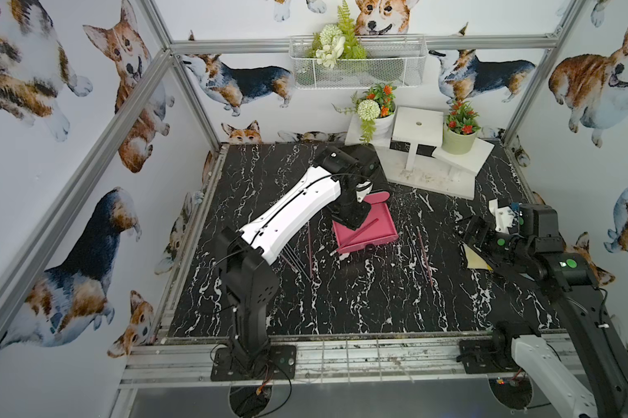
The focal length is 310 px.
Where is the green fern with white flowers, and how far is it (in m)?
(334, 42), 0.801 m
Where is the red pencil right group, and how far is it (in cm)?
(426, 261), 91.7 cm
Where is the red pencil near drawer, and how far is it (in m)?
(309, 236), 0.975 m
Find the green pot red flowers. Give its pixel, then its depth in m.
(461, 126), 0.906 m
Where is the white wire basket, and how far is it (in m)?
(394, 56), 0.955 m
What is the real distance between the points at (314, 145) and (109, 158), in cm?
68.7
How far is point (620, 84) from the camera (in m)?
0.769
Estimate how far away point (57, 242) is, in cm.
53.8
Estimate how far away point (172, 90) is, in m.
0.986
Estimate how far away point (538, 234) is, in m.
0.571
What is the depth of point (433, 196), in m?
1.081
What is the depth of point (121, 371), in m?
0.741
